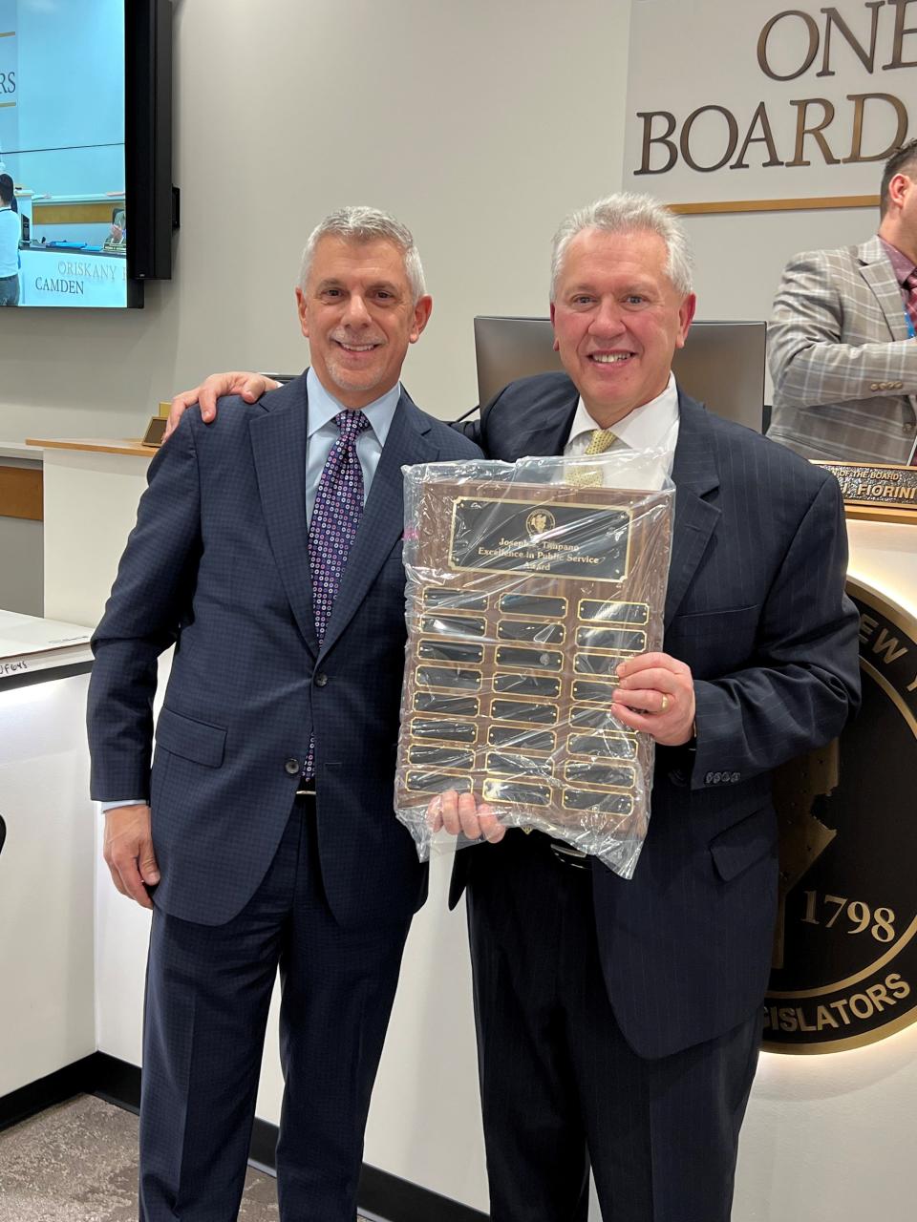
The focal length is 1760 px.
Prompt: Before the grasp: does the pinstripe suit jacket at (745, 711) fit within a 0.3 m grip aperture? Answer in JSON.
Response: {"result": false}

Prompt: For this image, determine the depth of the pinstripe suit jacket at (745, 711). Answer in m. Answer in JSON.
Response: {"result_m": 2.16}

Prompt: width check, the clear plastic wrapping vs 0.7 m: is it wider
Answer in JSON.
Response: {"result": false}

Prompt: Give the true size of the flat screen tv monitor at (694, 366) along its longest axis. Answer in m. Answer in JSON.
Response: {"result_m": 0.46}

